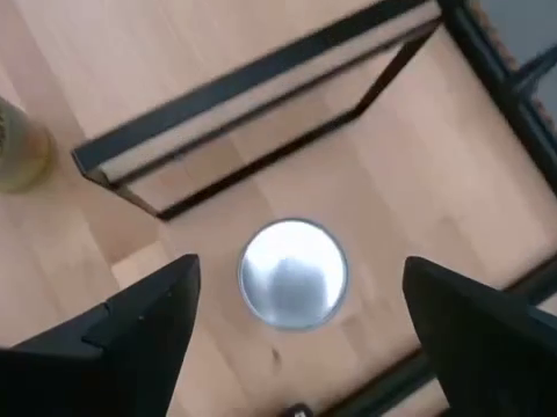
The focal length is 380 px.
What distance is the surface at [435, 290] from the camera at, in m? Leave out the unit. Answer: 0.087
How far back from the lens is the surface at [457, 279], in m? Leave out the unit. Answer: 0.085
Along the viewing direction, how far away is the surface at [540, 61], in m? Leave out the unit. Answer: 0.365
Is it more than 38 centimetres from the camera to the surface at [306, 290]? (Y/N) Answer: N
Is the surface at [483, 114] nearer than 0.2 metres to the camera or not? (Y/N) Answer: N
